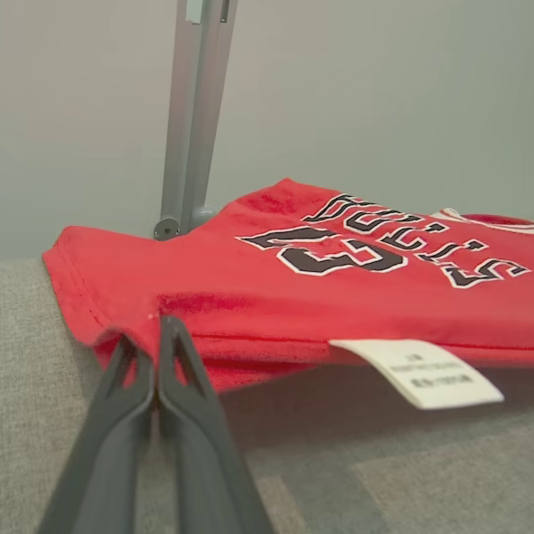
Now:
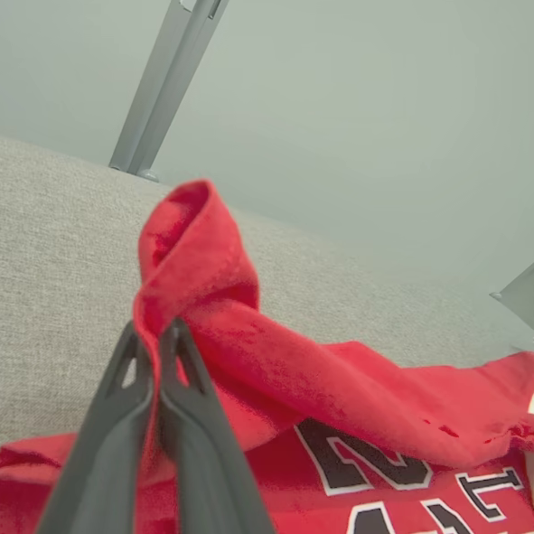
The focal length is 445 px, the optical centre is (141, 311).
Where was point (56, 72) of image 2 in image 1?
[77, 144]
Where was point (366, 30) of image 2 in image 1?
out of view
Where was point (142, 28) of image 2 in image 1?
[154, 62]
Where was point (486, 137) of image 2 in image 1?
out of view
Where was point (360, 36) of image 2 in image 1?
out of view
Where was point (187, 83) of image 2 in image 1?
[219, 100]
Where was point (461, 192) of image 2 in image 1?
out of view
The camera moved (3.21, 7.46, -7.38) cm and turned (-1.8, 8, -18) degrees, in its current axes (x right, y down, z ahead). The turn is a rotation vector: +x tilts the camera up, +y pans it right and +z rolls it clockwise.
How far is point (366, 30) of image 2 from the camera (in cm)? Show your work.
In image 1: out of view, so can't triangulate
Depth ≈ 57.4 cm
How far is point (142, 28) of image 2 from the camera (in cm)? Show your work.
In image 1: (154, 62)
Lens distortion: too large to triangulate
Depth ≈ 53.1 cm
